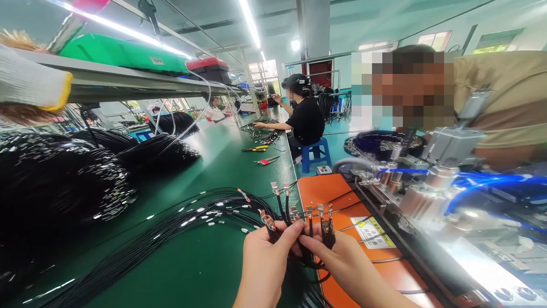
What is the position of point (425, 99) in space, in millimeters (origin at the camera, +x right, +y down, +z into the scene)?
(441, -210, 437)

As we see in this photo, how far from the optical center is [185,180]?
67.9cm

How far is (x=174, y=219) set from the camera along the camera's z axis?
42.3 cm

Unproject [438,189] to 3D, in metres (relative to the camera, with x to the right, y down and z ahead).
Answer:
(0.238, 0.068, 0.207)

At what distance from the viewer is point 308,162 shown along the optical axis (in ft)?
5.860

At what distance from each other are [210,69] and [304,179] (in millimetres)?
1001

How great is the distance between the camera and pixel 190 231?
36.8cm

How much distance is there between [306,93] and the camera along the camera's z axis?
53.02 inches

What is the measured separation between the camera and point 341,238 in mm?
173

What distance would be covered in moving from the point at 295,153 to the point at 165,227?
1.824m

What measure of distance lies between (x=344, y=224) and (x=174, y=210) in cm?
51.2

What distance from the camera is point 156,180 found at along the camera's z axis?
71.6cm

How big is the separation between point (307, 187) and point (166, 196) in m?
0.542

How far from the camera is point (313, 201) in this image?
41.0 centimetres

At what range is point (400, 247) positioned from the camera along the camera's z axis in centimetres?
25.6

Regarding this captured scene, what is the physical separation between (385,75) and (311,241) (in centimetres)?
66.1

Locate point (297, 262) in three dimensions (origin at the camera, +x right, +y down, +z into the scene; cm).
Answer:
(3.6, 21.0, 20.4)
